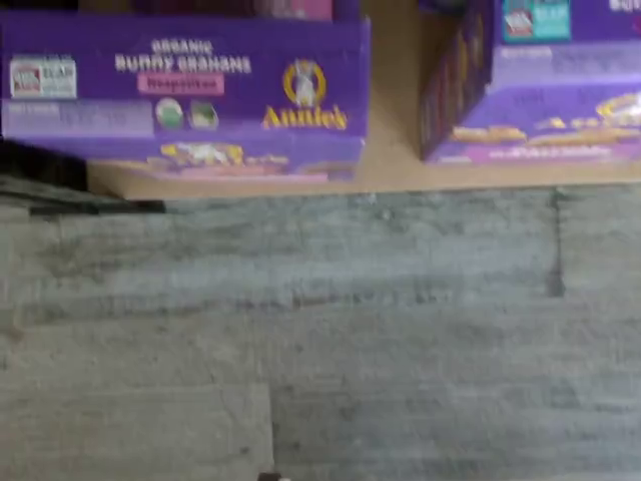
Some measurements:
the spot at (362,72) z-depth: 22.4 centimetres.
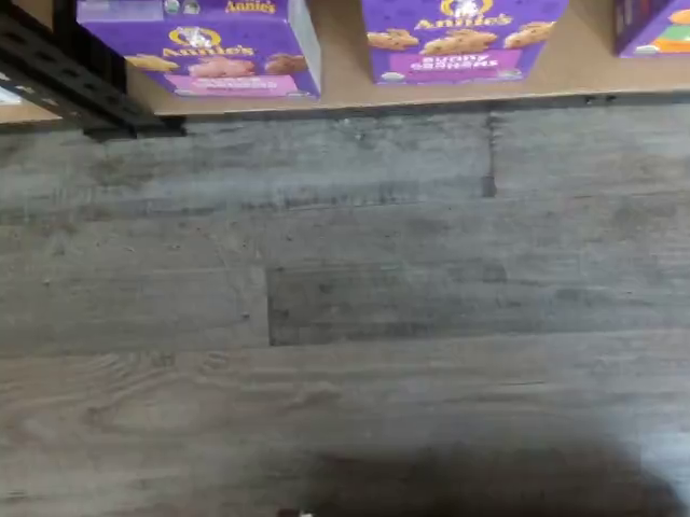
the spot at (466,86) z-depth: 59.9 centimetres.
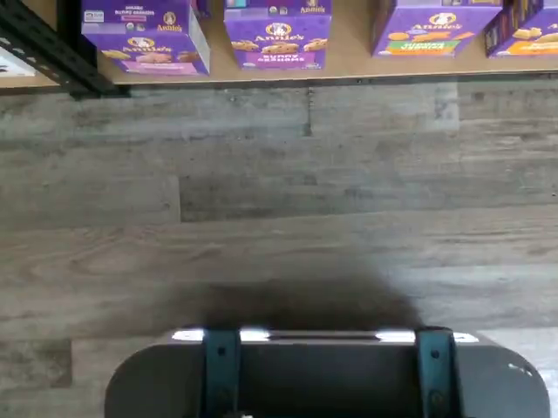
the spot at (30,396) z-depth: 92.5 centimetres.
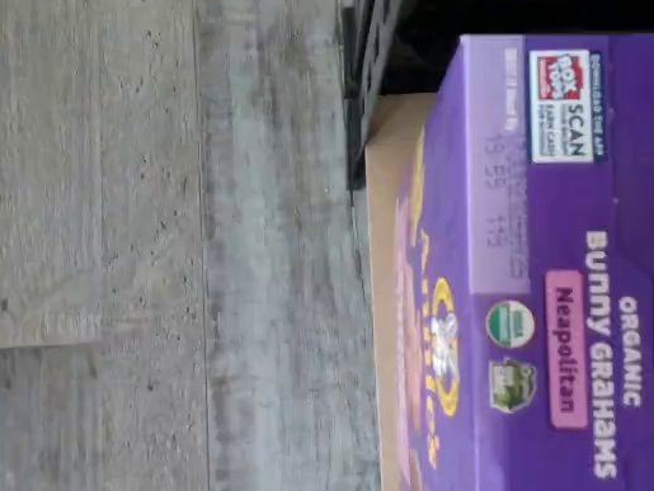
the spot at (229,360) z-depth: 42.6 centimetres.
